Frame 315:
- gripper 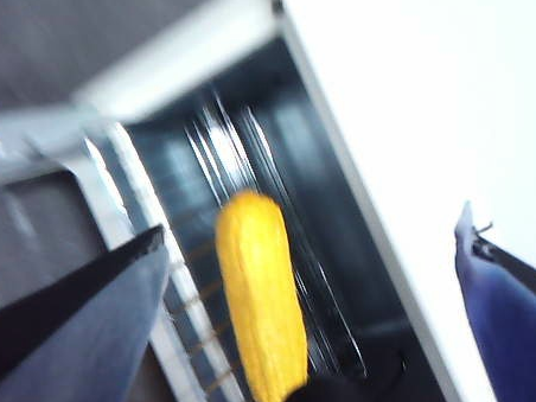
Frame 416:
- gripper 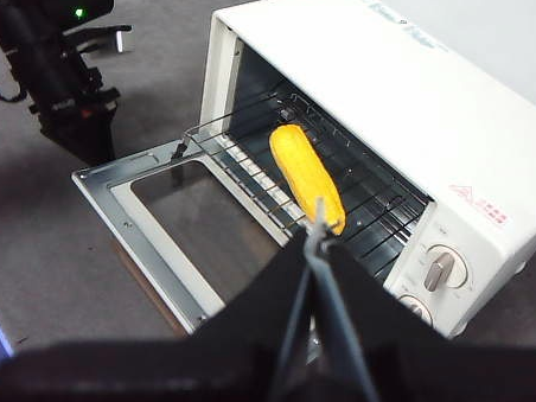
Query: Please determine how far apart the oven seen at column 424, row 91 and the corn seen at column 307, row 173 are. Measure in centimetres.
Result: 14.0
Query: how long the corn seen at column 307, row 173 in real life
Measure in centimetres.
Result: 12.4
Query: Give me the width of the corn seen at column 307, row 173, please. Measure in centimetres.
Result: 4.0
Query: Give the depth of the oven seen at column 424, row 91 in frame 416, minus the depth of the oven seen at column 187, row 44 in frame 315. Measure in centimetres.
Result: 20.7
